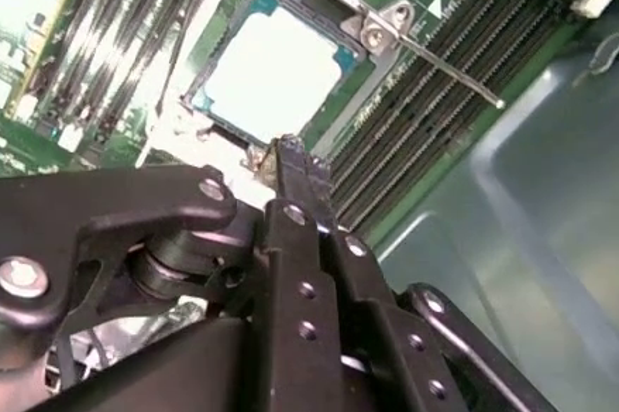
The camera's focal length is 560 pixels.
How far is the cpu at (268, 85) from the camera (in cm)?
22.0
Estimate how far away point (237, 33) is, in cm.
21.0
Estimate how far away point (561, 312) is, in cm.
16.8
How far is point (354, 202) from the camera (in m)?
0.256
